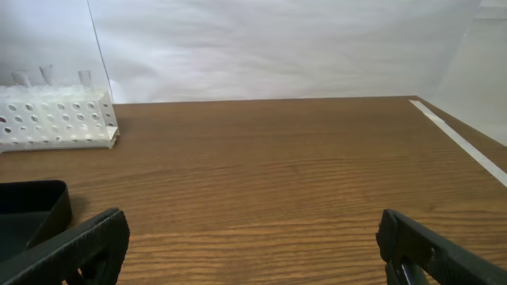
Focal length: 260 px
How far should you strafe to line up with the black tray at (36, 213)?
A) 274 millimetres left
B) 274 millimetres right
A
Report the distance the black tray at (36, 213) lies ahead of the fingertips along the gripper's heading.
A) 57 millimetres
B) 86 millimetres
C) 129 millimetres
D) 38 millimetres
C
